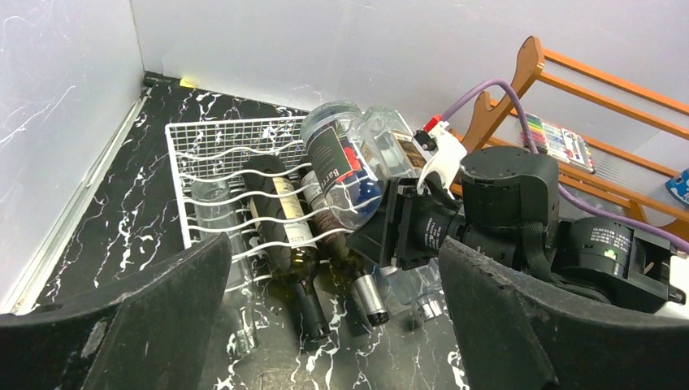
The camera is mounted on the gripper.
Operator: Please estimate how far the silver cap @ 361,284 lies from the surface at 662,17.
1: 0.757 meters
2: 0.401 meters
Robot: 1
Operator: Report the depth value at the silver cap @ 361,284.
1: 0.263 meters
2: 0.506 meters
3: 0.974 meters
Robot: 2
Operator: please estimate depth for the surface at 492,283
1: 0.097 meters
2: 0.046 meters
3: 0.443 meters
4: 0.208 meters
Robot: 1
